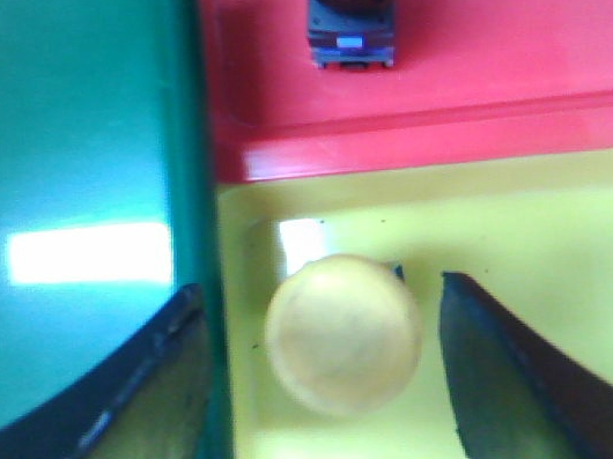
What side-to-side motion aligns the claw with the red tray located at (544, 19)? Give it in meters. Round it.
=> About 0.08 m right.
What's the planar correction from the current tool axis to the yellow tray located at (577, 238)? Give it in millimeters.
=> Go 92 mm right and 28 mm down.
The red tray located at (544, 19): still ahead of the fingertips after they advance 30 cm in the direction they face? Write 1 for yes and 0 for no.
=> 0
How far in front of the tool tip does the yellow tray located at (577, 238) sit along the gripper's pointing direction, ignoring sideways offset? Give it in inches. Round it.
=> 4 in ahead.
